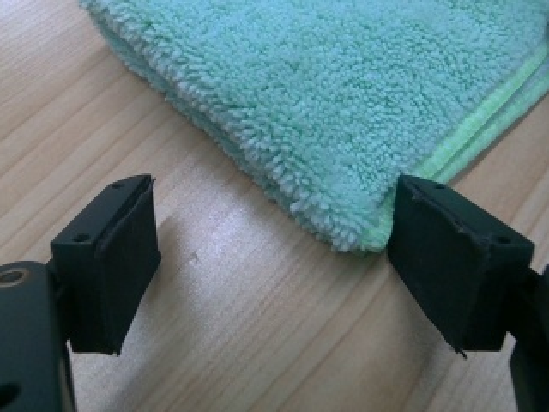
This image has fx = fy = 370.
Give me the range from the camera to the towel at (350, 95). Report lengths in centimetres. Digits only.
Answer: 9.9
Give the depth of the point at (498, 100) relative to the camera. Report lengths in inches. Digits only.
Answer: 4.6
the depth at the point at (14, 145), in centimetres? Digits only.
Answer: 11.7
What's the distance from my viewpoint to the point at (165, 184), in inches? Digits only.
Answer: 4.5
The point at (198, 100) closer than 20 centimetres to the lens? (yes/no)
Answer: Yes.
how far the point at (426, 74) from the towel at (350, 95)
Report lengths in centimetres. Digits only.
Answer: 2.3
